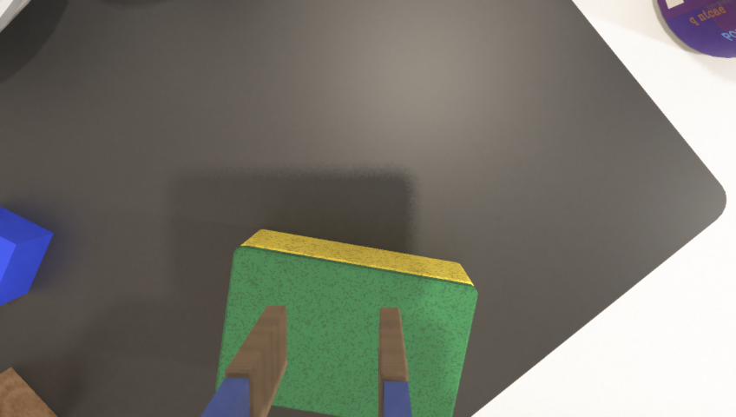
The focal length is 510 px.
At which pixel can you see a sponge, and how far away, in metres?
(347,321), 0.196 metres

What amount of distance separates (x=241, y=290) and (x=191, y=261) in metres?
0.05

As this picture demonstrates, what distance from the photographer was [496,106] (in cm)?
22.2

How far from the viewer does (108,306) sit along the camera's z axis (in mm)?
238

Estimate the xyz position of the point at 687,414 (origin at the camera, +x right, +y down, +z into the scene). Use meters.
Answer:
(0.150, 0.097, 0.242)

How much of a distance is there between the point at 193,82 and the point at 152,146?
1.34 inches

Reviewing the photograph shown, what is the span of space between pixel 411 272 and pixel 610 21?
0.14m

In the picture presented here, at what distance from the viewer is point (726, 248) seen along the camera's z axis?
0.23 metres

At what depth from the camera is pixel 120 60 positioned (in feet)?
0.73

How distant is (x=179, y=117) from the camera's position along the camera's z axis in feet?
0.74

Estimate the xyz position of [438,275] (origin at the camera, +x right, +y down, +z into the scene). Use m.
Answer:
(0.028, 0.026, 0.202)

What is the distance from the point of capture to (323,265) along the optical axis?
193 mm

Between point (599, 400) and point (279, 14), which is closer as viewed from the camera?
point (279, 14)

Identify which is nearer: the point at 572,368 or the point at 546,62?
the point at 546,62

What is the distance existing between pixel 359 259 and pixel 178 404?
12.0cm

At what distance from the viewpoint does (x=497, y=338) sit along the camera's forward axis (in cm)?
23.7

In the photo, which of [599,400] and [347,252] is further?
[599,400]

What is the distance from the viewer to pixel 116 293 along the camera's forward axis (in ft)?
0.78
